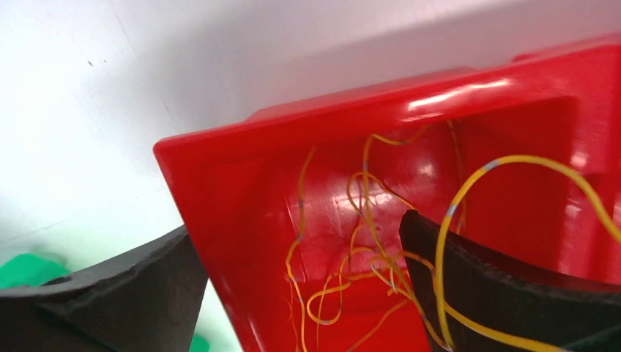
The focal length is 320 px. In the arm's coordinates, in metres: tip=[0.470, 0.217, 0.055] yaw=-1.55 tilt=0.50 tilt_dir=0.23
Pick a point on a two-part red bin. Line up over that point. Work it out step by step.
Two-part red bin: pixel (540, 226)
Spot straight below the gripper: (315, 190)
Gap right in the image ≈ 0.080 m
Gap up in the image ≈ 0.019 m, after correcting for the viewing angle (in raw pixels, the point is below the landing spot)
Image right, in the arm's axes = (cos(yaw), sin(yaw)) = (cos(-1.55), sin(-1.55)) = (0.021, -1.000)
Image up, in the arm's axes = (-sin(yaw), cos(yaw)) = (1.000, 0.021)
Move = gap right * image right + gap up * image up = 0.080 * (0.021, -1.000) + 0.019 * (1.000, 0.021) = (0.021, -0.080) m
New position = tip + move = (0.470, 0.217) + (0.021, -0.080) = (0.491, 0.137) m
Length of the move = sqrt(0.021^2 + (-0.080)^2) = 0.083 m
Lined up before moving (within 0.02 m)? 0.083 >= 0.02, so no
